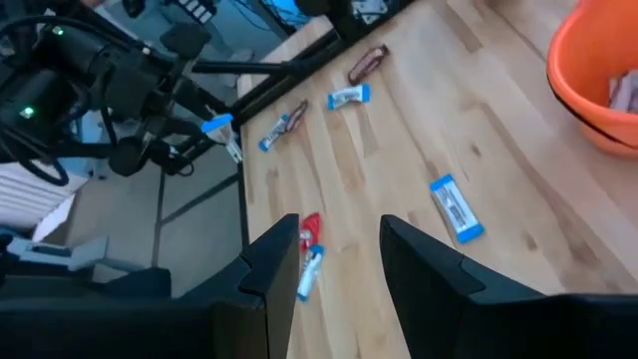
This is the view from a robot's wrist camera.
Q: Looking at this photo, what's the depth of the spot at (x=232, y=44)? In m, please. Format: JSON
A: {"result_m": 2.61}
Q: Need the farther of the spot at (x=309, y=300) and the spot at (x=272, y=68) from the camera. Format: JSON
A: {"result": "spot at (x=272, y=68)"}
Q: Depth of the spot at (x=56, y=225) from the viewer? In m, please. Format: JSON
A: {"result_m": 3.78}
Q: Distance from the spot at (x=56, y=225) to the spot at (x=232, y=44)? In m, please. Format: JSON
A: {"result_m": 3.13}
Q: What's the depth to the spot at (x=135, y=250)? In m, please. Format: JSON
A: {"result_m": 2.63}
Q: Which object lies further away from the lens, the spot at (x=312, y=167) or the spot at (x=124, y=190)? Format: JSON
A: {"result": "spot at (x=124, y=190)"}
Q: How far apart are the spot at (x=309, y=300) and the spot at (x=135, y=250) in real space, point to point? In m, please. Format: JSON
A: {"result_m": 2.59}
